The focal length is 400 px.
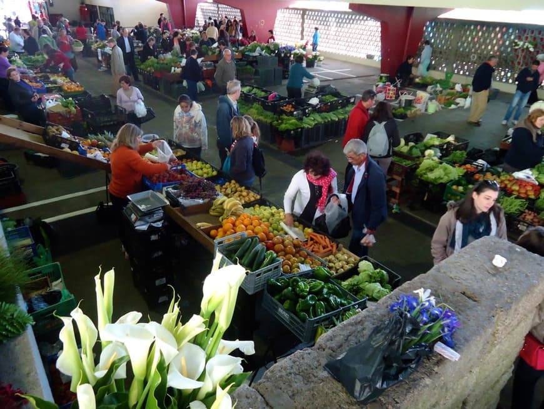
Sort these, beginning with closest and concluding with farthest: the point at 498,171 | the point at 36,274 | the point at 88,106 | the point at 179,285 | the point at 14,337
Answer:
the point at 14,337, the point at 36,274, the point at 179,285, the point at 498,171, the point at 88,106

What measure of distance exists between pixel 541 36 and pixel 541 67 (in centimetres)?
369

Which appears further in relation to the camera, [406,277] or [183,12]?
[183,12]

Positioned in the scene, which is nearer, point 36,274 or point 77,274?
point 36,274

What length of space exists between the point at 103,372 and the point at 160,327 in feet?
0.80

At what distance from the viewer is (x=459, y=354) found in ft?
6.20

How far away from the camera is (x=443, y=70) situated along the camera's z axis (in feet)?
51.5

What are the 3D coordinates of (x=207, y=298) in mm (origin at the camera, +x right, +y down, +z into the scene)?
(-198, 287, 1215)

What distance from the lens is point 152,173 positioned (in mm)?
4863

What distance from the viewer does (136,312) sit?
4.11 feet

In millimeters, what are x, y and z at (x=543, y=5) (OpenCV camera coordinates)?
(5535, -4048, 8102)

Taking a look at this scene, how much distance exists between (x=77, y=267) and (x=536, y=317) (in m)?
5.00

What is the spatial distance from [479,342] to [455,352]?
0.31 meters

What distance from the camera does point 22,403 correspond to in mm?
1762

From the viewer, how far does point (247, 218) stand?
4.33 m

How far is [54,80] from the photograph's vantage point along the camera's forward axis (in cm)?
1081

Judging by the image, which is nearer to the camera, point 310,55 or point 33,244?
point 33,244

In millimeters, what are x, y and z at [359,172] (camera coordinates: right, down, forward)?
(959, -348, 4332)

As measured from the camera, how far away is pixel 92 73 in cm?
1590

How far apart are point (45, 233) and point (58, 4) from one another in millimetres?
31273

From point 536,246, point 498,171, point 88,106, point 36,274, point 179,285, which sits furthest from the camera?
point 88,106

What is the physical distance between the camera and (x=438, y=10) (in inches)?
571

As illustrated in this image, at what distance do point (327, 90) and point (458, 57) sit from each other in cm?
777
